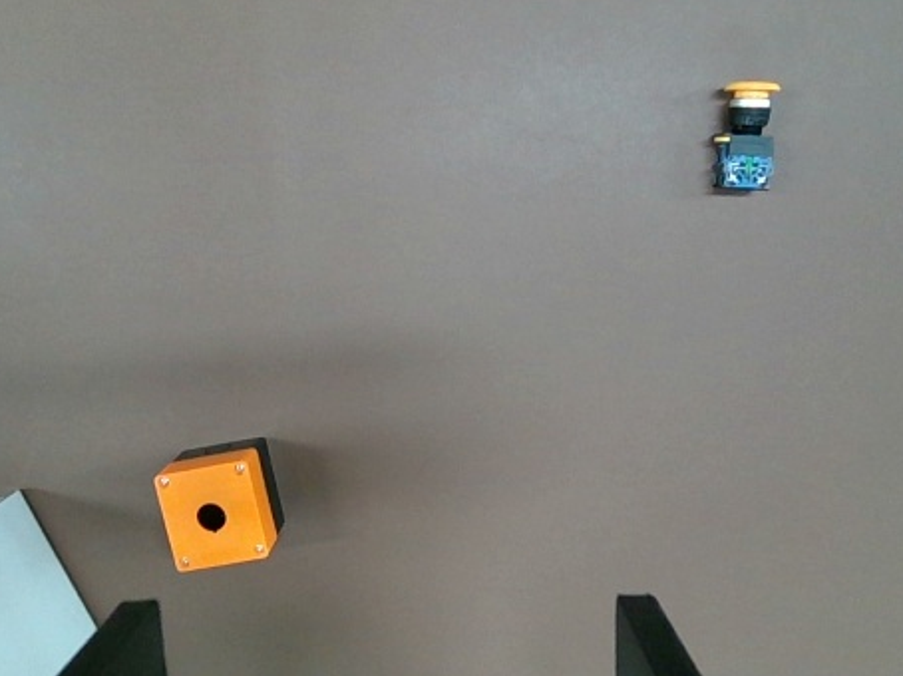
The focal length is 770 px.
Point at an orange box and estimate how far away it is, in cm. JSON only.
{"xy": [217, 492], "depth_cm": 57.0}
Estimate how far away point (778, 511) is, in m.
0.630
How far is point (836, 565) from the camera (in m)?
0.636
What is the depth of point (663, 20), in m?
0.570
